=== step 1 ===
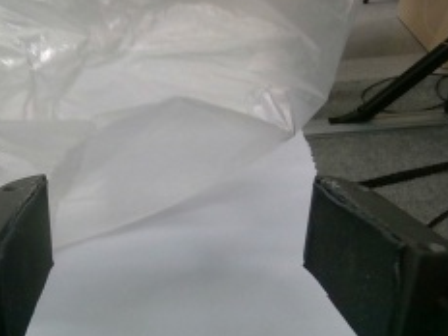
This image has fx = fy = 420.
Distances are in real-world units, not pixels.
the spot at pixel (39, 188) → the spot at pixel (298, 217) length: 149 millimetres
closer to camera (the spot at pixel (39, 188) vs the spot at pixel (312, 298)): the spot at pixel (39, 188)
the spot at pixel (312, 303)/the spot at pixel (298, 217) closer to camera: the spot at pixel (312, 303)
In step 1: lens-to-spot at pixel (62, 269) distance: 200 millimetres
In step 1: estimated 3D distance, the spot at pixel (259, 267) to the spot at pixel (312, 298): 26 millimetres
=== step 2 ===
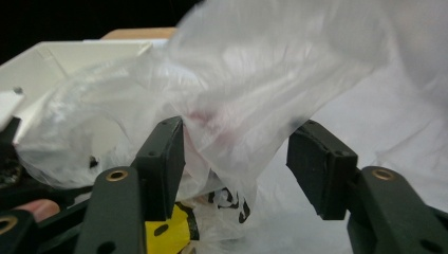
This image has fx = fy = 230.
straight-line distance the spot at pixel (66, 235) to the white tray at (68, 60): 480 millimetres
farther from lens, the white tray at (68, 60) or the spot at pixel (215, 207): the white tray at (68, 60)
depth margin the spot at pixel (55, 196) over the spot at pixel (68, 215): 104 millimetres
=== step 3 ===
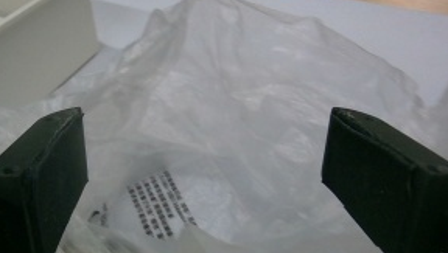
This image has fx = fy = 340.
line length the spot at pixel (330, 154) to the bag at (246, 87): 158 millimetres
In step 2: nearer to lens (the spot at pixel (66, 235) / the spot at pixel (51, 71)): the spot at pixel (66, 235)
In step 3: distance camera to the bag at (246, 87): 257 millimetres
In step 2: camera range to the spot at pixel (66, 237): 62 millimetres
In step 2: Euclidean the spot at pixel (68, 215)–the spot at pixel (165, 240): 143 millimetres
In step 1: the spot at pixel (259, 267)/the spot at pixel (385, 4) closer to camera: the spot at pixel (259, 267)
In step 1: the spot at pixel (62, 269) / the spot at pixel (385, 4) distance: 2395 millimetres
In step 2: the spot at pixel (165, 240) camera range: 191 millimetres
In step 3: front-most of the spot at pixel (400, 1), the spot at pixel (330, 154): the spot at pixel (330, 154)
